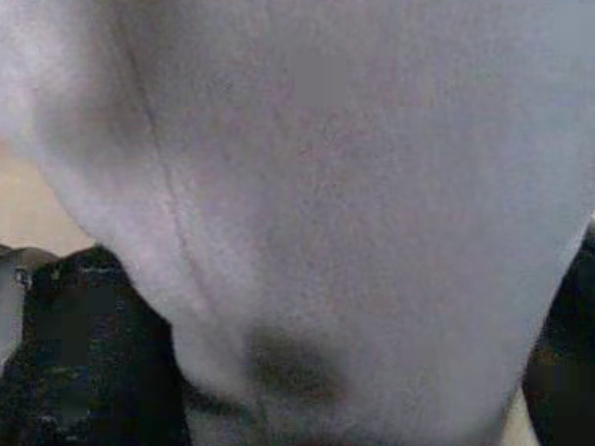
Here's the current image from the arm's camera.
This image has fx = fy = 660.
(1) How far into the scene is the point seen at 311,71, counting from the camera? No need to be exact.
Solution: It's 55 millimetres away.
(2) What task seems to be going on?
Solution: It may be handling a piece of cloth or clothing, but the view is too close and blurry to be sure.
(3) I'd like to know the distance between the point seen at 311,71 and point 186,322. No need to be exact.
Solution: About 26 millimetres, straight-line.
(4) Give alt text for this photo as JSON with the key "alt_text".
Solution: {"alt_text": "Blurry close-up of pale grey, fabric-like material with a seam line and a dark patch, with black areas at the lower left and right."}
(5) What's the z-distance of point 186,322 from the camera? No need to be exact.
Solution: 63 millimetres from the camera.
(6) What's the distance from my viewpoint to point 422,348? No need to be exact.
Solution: 64 millimetres.
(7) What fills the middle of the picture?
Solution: It looks like a large piece of pale grey fabric with a seam and a dark patch.
